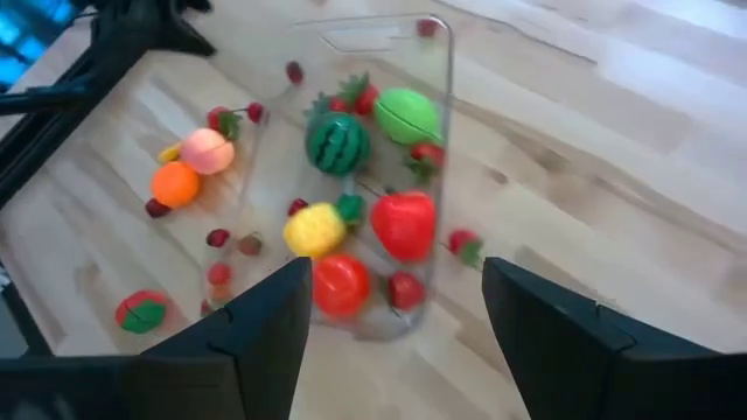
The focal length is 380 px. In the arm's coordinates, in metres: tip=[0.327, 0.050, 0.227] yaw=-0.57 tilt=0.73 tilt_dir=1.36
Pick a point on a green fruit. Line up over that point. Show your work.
Green fruit: at (405, 112)
Going straight down, the gripper lands at: (469, 312)
Gap right in the picture ≈ -0.040 m
Gap up in the picture ≈ 0.176 m
Picture right, in the arm's axes = (cos(yaw), sin(yaw)) = (cos(-0.57), sin(-0.57)) = (0.842, -0.540)
Picture up, in the arm's axes = (-sin(yaw), cos(yaw)) = (0.540, 0.842)
Move = gap right × picture right + gap up × picture up = -0.040 × (0.842, -0.540) + 0.176 × (0.540, 0.842) = (0.061, 0.170) m
Target = tip + move = (0.327, 0.050) + (0.061, 0.170) = (0.388, 0.220) m
Length of the move = √(0.061² + 0.170²) = 0.181 m
Already lined up (within 0.02 m)? 0.181 ≥ 0.02, so no
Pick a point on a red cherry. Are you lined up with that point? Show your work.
Red cherry: at (255, 110)
Going straight down, the gripper lands at: (469, 312)
Gap right in the picture ≈ -0.227 m
Gap up in the picture ≈ 0.231 m
Picture right, in the arm's axes = (cos(yaw), sin(yaw)) = (cos(-0.57), sin(-0.57)) = (0.842, -0.540)
Picture up, in the arm's axes = (-sin(yaw), cos(yaw)) = (0.540, 0.842)
Move = gap right × picture right + gap up × picture up = -0.227 × (0.842, -0.540) + 0.231 × (0.540, 0.842) = (-0.066, 0.317) m
Target = tip + move = (0.327, 0.050) + (-0.066, 0.317) = (0.261, 0.367) m
Length of the move = √((-0.066)² + 0.317²) = 0.324 m
Lined up (within 0.02 m)? 0.324 ≥ 0.02, so no
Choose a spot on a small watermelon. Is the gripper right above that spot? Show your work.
Small watermelon: at (339, 144)
Going straight down, the gripper lands at: (469, 312)
Gap right in the picture ≈ -0.101 m
Gap up in the picture ≈ 0.147 m
Picture right, in the arm's axes = (cos(yaw), sin(yaw)) = (cos(-0.57), sin(-0.57)) = (0.842, -0.540)
Picture up, in the arm's axes = (-sin(yaw), cos(yaw)) = (0.540, 0.842)
Move = gap right × picture right + gap up × picture up = -0.101 × (0.842, -0.540) + 0.147 × (0.540, 0.842) = (-0.006, 0.178) m
Target = tip + move = (0.327, 0.050) + (-0.006, 0.178) = (0.321, 0.228) m
Length of the move = √((-0.006)² + 0.178²) = 0.178 m
Lined up (within 0.02 m)? 0.178 ≥ 0.02, so no
